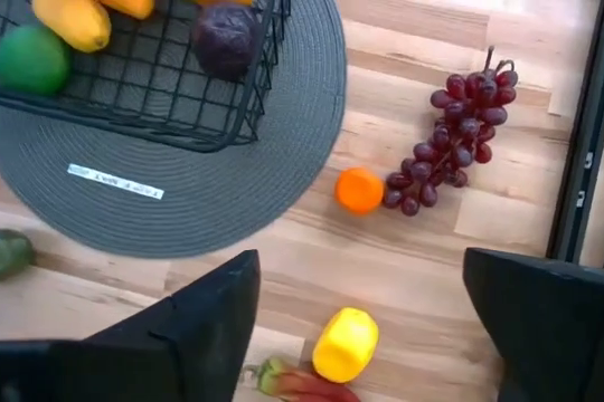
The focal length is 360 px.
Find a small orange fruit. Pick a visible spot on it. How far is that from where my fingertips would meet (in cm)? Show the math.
Where the fingertips would meet: pixel (365, 263), depth ≈ 10.9 cm
Small orange fruit: pixel (358, 191), depth ≈ 32.2 cm
Ahead = object depth - fingertip depth = 32.2 - 10.9 = 21.3 cm
Right of the fingertips ≈ 1.4 cm
Down from the fingertips ≈ -2.8 cm
Straight-line distance = √(ahead² + right² + down²) = √(21.3² + 1.4² + (-2.8)²) = 21.5 cm
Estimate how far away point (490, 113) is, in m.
0.31
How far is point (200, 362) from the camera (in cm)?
6.7
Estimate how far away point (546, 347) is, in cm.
7.2
